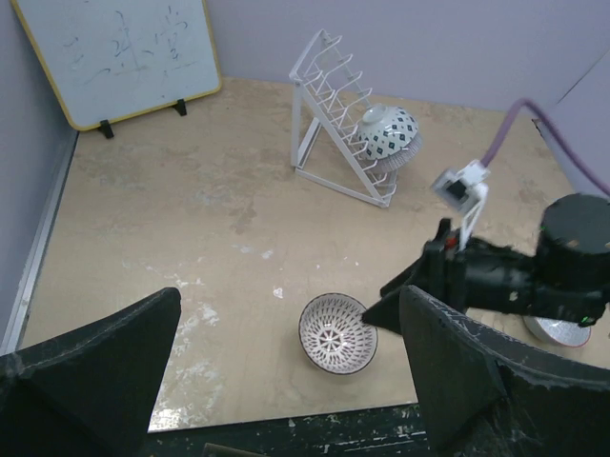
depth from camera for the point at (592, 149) 92.2 cm.
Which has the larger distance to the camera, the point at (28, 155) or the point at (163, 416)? The point at (28, 155).
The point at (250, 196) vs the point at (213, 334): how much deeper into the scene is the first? 14.2 cm.
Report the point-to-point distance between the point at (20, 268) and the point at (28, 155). 17.2 cm.
